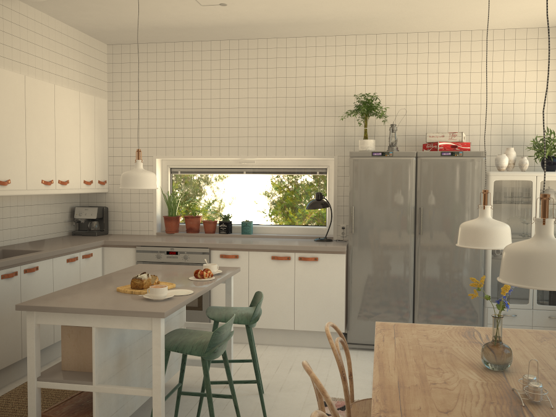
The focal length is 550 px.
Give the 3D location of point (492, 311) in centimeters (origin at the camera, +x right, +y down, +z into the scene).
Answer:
(184, 88, 466)

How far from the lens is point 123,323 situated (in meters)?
2.71

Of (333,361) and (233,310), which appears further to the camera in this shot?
(333,361)

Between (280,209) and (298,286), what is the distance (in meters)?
1.03

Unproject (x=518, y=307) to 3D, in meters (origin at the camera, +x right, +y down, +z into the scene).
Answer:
(2.04, 0.84, 4.62)

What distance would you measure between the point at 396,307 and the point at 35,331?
2998 mm

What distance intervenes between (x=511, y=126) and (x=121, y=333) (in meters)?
3.87

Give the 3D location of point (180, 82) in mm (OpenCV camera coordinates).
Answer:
(-993, -1278, 5571)

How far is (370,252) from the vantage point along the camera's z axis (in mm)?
4771

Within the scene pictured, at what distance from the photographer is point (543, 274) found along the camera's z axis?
1.36 m

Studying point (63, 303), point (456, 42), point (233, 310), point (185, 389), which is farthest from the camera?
point (456, 42)

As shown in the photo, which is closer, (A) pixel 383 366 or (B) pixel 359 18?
(A) pixel 383 366

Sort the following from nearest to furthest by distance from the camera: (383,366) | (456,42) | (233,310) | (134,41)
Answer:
(383,366), (233,310), (456,42), (134,41)

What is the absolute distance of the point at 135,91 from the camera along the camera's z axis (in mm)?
5664

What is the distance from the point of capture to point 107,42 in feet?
18.5

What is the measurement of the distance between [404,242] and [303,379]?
1470 millimetres

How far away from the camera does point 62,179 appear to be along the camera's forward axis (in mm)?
4939

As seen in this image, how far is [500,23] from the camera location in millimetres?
4793

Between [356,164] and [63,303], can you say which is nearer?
[63,303]

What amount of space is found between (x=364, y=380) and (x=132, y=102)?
11.7ft

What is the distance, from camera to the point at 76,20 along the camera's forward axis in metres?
4.86

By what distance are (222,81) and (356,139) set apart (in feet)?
4.81

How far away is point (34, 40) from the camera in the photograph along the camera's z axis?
4.53 m
